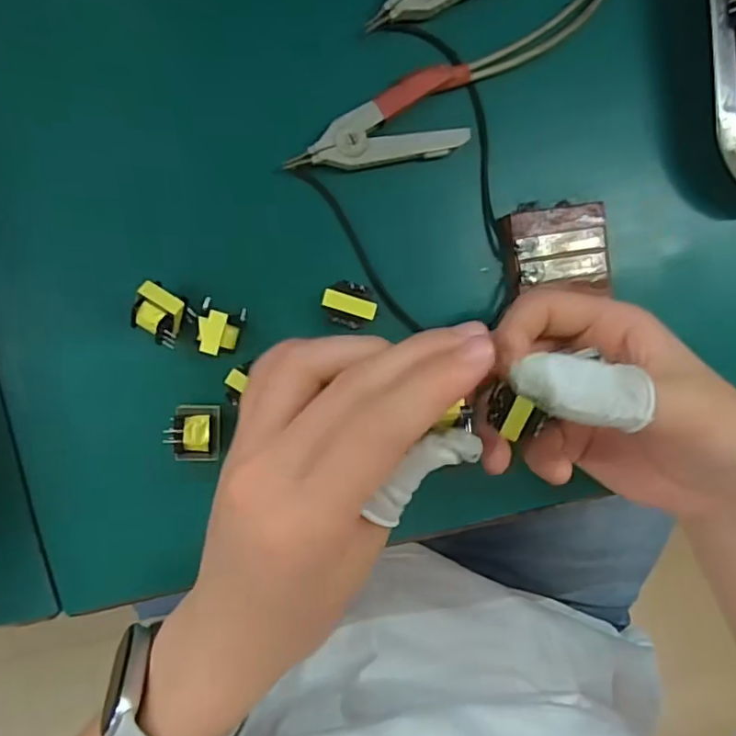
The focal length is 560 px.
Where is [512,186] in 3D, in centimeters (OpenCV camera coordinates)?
(7.3, -9.2, 28.5)

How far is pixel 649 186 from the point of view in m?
0.294

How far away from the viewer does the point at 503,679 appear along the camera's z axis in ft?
1.240

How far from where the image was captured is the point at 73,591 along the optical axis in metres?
0.280

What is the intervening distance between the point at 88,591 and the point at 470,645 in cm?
24.9

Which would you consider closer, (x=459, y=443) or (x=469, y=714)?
(x=459, y=443)

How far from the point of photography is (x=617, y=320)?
0.234 m

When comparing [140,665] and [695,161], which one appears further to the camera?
[695,161]

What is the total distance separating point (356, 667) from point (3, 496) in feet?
0.776

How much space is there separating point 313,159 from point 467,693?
0.339 m

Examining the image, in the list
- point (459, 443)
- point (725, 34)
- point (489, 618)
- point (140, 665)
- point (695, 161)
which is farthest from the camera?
point (489, 618)

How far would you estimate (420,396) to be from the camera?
0.555 ft

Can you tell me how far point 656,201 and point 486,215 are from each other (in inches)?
3.68

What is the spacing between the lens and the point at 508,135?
0.283 m

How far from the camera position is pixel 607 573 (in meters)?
0.441

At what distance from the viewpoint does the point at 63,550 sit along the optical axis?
0.280 meters

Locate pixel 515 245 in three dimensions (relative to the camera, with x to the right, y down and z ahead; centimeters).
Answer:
(7.1, -5.9, 27.4)

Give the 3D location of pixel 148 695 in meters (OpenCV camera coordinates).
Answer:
(-0.088, 0.131, 0.225)

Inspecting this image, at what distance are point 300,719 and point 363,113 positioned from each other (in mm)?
346

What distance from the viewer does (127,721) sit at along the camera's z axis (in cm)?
21.5

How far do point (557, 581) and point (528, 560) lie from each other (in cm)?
2.8

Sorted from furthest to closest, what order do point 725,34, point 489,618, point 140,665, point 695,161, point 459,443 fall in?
point 489,618
point 695,161
point 725,34
point 140,665
point 459,443

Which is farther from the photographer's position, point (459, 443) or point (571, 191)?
point (571, 191)
